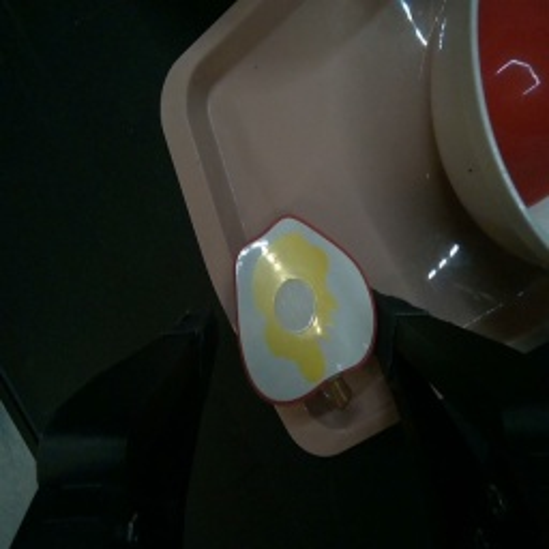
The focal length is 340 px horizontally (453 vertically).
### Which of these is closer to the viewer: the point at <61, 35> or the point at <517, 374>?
the point at <517, 374>

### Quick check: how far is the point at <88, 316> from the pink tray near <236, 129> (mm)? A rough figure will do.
around 109 millimetres

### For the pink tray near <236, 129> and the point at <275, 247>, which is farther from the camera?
the pink tray near <236, 129>

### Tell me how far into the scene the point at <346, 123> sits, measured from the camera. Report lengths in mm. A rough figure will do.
around 144 millimetres

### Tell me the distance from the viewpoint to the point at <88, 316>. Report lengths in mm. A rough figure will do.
around 180 millimetres

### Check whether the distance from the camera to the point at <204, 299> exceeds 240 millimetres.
no

